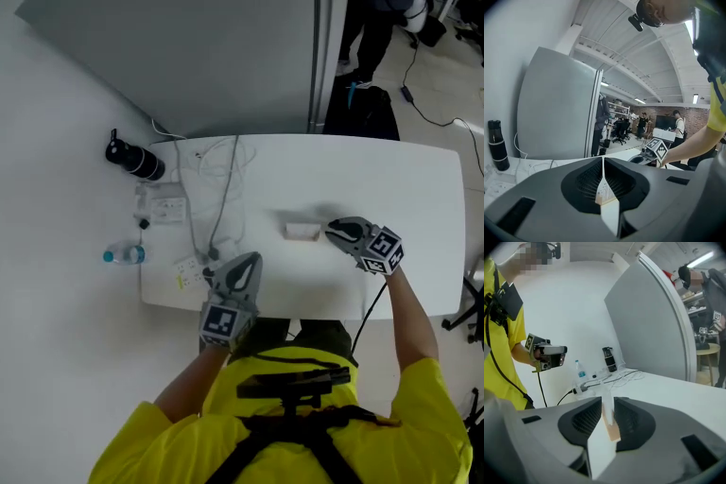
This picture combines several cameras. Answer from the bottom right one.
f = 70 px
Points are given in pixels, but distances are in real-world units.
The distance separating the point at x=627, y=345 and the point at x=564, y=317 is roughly 26.9in.
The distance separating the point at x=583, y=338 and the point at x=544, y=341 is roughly 17.7in.
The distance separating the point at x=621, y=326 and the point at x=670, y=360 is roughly 17.2in.
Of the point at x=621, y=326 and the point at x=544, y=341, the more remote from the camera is the point at x=621, y=326.
